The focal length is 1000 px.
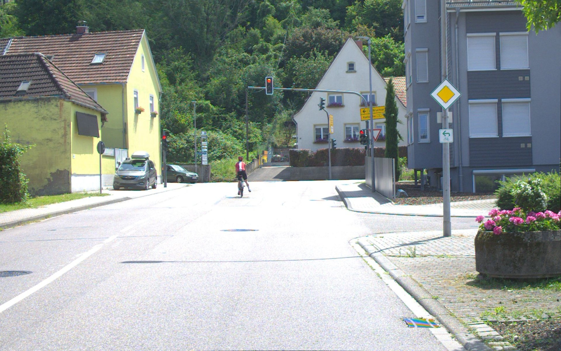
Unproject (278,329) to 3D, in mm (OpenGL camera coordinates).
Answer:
(-7, -1406, -9021)

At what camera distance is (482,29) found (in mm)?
39554

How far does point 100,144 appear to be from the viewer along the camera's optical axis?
168 ft

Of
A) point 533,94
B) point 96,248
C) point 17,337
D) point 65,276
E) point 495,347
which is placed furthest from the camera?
point 533,94

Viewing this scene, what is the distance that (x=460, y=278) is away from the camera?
40.1ft

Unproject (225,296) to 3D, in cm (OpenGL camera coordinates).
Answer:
(-60, -139, -1126)

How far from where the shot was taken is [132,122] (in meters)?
59.2

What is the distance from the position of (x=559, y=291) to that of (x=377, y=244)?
754cm

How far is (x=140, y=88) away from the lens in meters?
60.0

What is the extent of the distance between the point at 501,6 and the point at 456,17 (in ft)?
7.38

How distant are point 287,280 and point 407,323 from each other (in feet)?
11.7

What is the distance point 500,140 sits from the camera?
1553 inches

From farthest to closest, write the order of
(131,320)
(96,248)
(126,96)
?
(126,96)
(96,248)
(131,320)

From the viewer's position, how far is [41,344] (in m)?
8.36

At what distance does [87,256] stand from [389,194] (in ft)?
79.0

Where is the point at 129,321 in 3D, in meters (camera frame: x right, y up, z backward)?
(-1.41, -1.40, -9.45)

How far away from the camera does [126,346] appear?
8.22m

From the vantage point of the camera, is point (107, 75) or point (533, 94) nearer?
point (533, 94)

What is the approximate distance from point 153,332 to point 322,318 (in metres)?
1.70

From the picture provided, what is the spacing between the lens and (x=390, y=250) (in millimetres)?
16362

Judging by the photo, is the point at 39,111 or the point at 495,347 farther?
the point at 39,111

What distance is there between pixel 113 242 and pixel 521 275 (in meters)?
10.4

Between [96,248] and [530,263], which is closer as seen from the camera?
[530,263]
